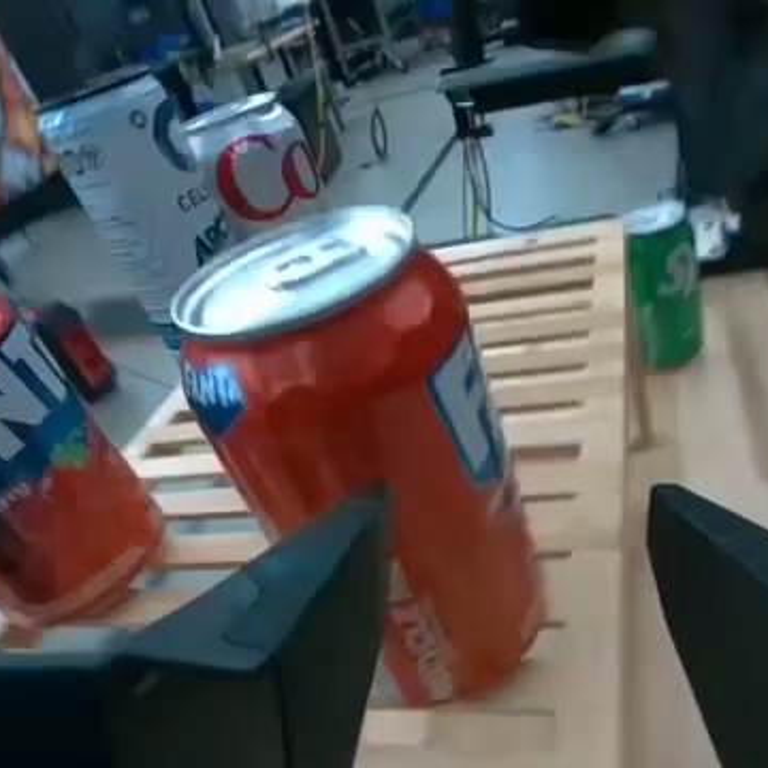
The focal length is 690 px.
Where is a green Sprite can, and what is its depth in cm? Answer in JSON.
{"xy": [662, 259], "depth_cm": 50.9}
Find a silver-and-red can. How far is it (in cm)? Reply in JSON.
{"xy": [246, 139], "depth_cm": 35.5}
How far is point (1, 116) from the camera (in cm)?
451.4
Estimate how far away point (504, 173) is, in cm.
353.8
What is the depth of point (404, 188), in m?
3.721
